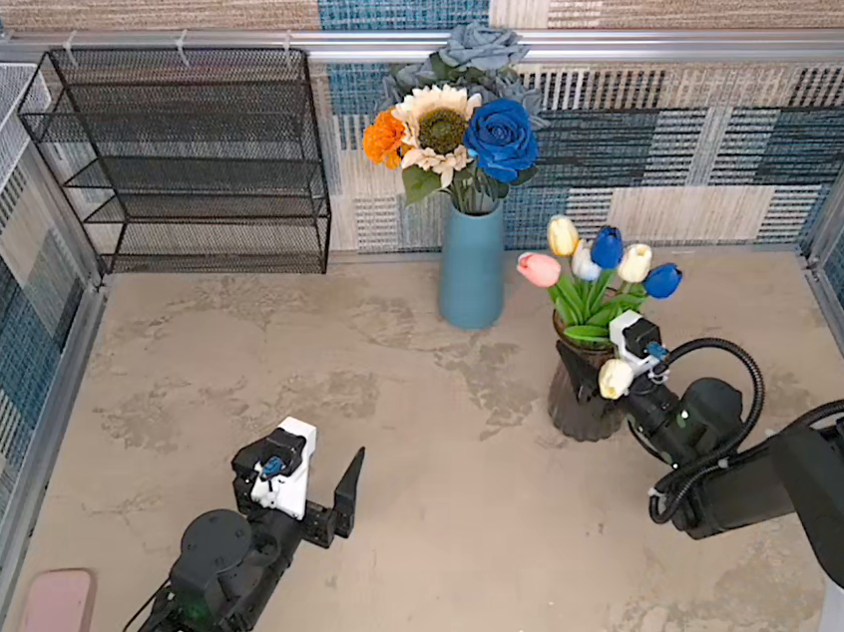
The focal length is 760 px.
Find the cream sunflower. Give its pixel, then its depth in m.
(436, 130), 0.780 m
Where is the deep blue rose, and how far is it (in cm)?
(505, 137), 70.6 cm
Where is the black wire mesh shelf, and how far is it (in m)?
(190, 161), 1.130 m
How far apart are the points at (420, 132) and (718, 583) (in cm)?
62.5
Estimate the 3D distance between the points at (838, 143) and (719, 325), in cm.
32.5
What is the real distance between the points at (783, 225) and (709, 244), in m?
0.12
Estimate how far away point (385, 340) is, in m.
1.14
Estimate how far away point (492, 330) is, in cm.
114.7
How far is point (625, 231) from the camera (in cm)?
126.5
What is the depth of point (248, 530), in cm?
61.6
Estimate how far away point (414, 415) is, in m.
1.04
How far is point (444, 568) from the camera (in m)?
0.91
